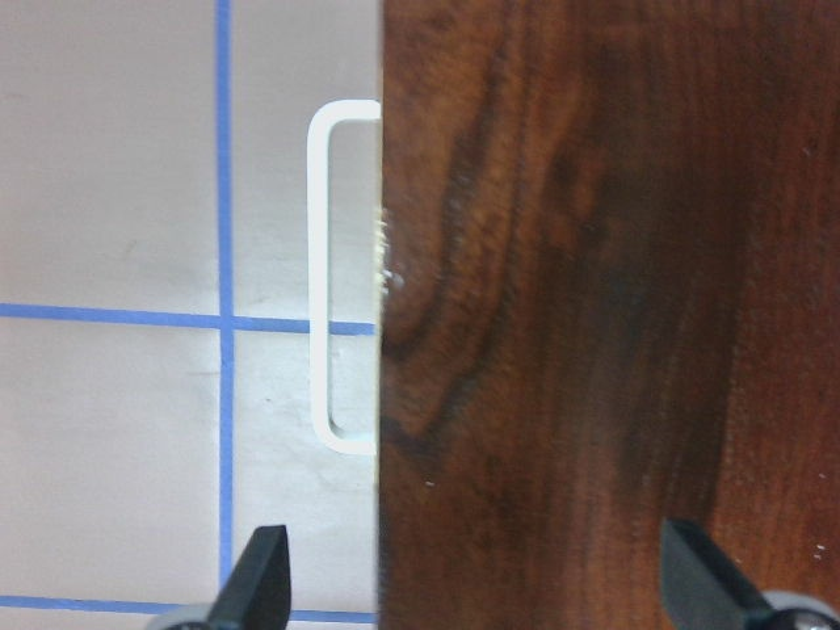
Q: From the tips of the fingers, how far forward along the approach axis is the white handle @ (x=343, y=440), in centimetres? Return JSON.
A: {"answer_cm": 30.2}
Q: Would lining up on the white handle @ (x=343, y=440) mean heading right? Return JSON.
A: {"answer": false}
